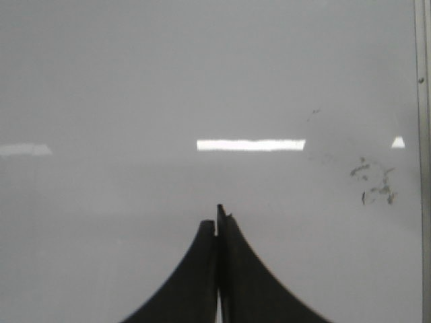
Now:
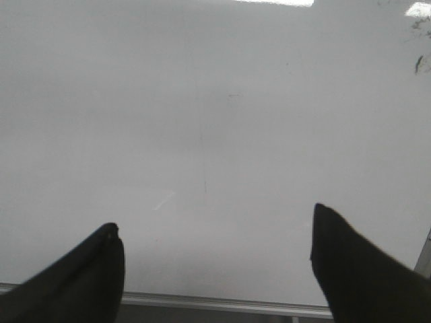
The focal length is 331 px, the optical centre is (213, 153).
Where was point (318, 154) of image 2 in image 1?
[306, 274]
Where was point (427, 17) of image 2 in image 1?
[359, 166]
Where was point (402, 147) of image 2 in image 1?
[372, 263]
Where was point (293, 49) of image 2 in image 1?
[270, 194]
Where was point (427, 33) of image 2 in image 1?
[363, 177]
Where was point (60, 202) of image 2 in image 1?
out of view
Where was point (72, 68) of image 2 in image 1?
[113, 221]
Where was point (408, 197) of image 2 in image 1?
[391, 308]
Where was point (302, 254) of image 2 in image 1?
out of view
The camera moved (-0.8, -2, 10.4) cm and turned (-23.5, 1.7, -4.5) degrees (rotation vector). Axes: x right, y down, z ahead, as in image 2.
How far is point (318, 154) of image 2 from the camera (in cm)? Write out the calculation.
In image 1: (306, 274)
Lens distortion: small
With the camera's turn undone = (306, 274) rotated by (23.5, -1.7, 4.5) degrees = (286, 139)
Disparity in x = 286 - 318 = -32 px
Pixels from centre = 286 - 213 = 73 px
Depth = (focal length * move right - pixels from centre * move ahead) / disparity = (331 * (-0.8) - 73 * 10.4) / (-32) = (-264.8 - 759.2) / (-32) = -1024 / (-32) = 32.0 cm
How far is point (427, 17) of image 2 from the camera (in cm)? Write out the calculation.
In image 1: (359, 166)
Lens distortion: small
With the camera's turn undone = (359, 166) rotated by (23.5, -1.7, 4.5) degrees = (360, 37)
Disparity in x = 360 - 427 = -67 px
Pixels from centre = 360 - 213 = 147 px
Depth = (focal length * move right - pixels from centre * move ahead) / disparity = (331 * (-0.8) - 147 * 10.4) / (-67) = (-264.8 - 1528.8) / (-67) = -1793.6 / (-67) = 26.8 cm
